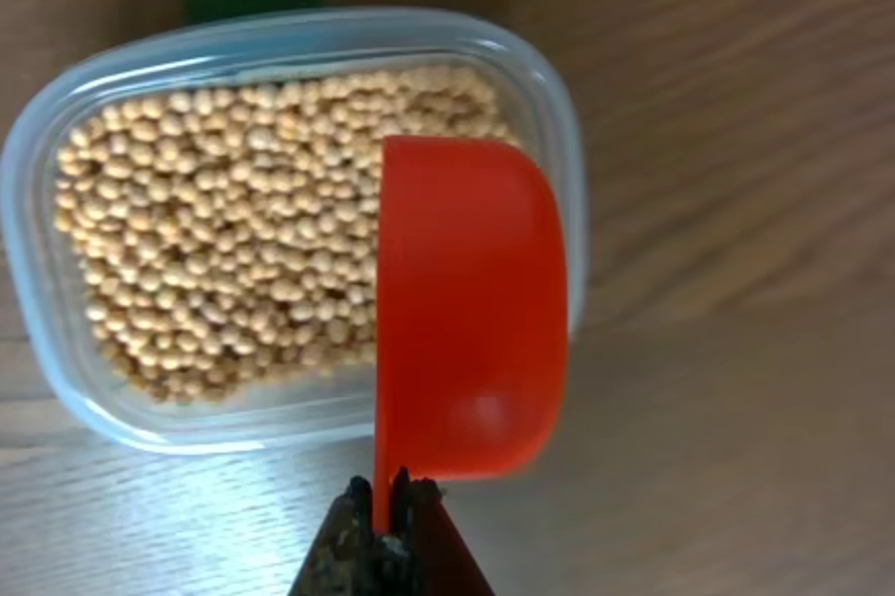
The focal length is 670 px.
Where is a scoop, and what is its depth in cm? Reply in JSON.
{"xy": [470, 244], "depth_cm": 9.9}
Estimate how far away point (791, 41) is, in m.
0.26
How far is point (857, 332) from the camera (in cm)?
30.1
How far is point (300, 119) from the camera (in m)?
0.20
